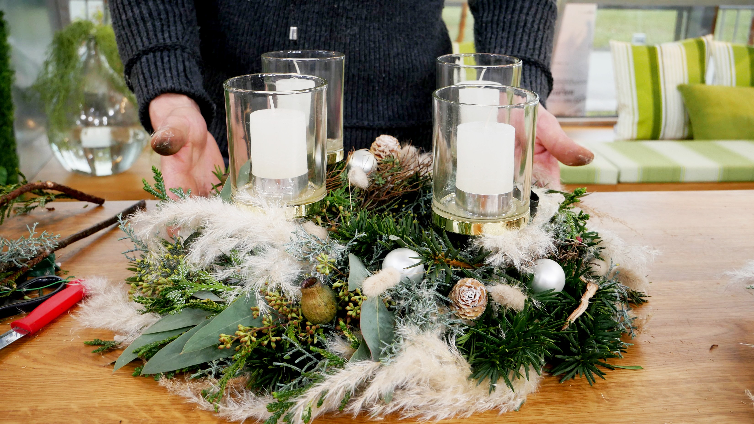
Question: Using depth, how far is the greenery in vase at (70, 69) from the green striped cushion at (656, 87)?
Answer: 2.018 m

Question: Using depth, how far is pixel (162, 277) from pixel (688, 360)?
Answer: 0.654 m

Question: Using depth, how far is pixel (414, 76) from pixel (535, 248)?
Answer: 0.550 m

Question: I want the depth gap: how far behind the greenery in vase at (70, 69) is the green striped cushion at (656, 87)?
Answer: 0.533 m

Question: Which of these is closer to the viewer: pixel (688, 360) or pixel (414, 76)?
Answer: pixel (688, 360)

Question: How far is pixel (162, 277) from where the picture was taken?
Answer: 0.950 m

